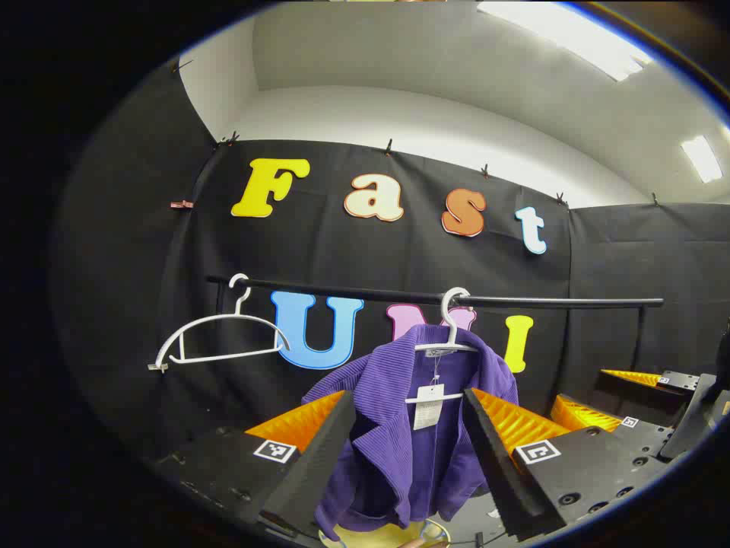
Depth-wise, how much farther is the spot at pixel <356, 164> than the black rail at <532, 301>? Write "none" for anything that's not in the picture.
70.8 centimeters
need distance the purple jacket at <403, 426> to the spot at pixel <495, 156>
Write "none" for anything that's not in the picture.
166.5 centimeters
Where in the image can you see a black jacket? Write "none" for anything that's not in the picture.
none
